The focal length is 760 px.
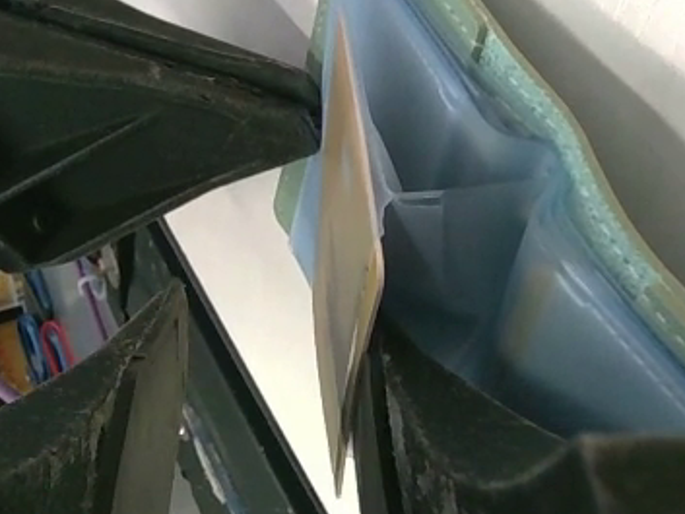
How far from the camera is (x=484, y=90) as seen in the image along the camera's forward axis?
117mm

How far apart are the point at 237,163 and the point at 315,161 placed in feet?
0.059

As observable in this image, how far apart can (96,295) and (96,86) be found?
0.395 metres

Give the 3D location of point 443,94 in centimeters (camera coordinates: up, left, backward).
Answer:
(2.6, -1.6, -12.1)

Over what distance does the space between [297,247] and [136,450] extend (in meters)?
0.109

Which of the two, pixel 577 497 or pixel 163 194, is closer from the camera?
pixel 577 497

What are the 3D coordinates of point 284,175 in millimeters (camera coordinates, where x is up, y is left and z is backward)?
(22, 16, -204)

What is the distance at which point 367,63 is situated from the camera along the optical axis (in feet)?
0.456

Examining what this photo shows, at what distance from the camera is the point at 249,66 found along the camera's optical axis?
16.8 centimetres

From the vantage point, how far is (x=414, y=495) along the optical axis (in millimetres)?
67

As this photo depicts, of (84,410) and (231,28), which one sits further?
(231,28)

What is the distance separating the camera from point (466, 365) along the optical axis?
0.130m

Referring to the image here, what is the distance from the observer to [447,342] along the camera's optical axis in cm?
13.0

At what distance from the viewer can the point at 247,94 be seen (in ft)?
0.548

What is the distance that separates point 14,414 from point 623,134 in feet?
0.289

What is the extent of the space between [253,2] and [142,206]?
2.49 inches

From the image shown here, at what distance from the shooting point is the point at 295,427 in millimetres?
258

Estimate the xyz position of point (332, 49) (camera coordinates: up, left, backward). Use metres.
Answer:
(0.040, 0.002, -0.146)

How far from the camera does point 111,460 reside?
0.287ft

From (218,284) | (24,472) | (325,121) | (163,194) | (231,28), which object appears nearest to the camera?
(24,472)

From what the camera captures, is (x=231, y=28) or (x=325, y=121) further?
(x=231, y=28)

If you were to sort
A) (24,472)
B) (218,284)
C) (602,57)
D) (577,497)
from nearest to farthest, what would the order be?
(577,497) → (24,472) → (602,57) → (218,284)

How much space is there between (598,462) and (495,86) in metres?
0.087
